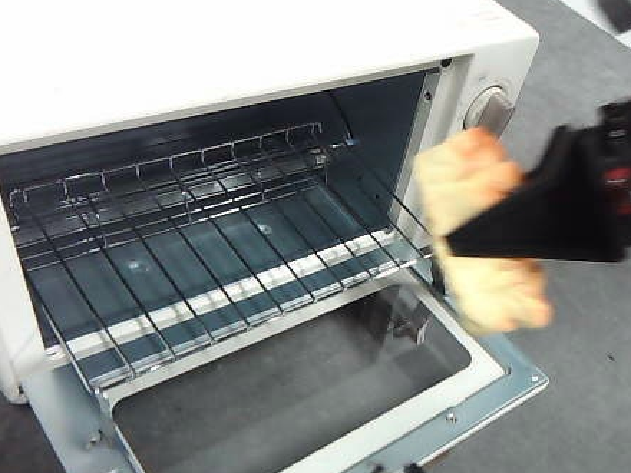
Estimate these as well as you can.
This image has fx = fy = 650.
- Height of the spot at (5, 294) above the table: 0.112 m
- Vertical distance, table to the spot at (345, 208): 0.050 m
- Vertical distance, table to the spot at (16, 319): 0.092 m
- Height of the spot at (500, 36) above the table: 0.207 m
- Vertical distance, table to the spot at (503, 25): 0.209 m
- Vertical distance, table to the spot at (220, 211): 0.046 m
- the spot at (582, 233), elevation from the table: 0.204 m
